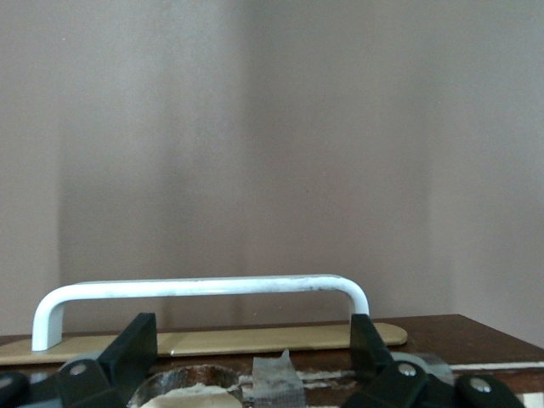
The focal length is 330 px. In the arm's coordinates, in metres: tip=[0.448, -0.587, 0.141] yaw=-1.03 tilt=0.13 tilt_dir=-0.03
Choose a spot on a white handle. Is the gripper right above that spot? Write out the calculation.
White handle: at (48, 316)
Spot straight below the gripper: (254, 332)
Gap right in the image ≈ -0.103 m
Gap up in the image ≈ 0.009 m
Image right, in the arm's axes = (cos(yaw), sin(yaw)) = (cos(-1.03), sin(-1.03)) = (0.515, -0.857)
Image up, in the arm's axes = (-sin(yaw), cos(yaw)) = (0.857, 0.515)
Move = gap right · image right + gap up · image up = -0.103 · (0.515, -0.857) + 0.009 · (0.857, 0.515) = (-0.045, 0.093) m
New position = tip + move = (0.448, -0.587) + (-0.045, 0.093) = (0.403, -0.494) m
Distance to move = √((-0.045)² + 0.093²) = 0.103 m
Lined up (within 0.02 m)? 0.103 ≥ 0.02, so no
